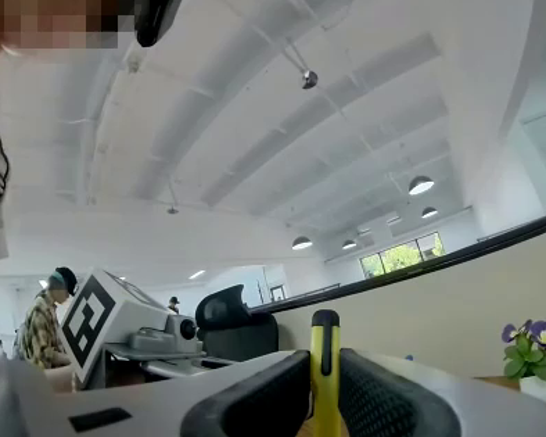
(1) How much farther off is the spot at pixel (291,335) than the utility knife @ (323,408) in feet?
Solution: Approximately 2.3 feet.
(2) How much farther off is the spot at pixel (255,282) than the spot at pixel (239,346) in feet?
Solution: Approximately 16.4 feet.
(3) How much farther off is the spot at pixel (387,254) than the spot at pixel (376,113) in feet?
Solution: Approximately 6.3 feet.
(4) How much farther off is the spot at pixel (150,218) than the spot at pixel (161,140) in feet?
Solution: Approximately 4.2 feet.
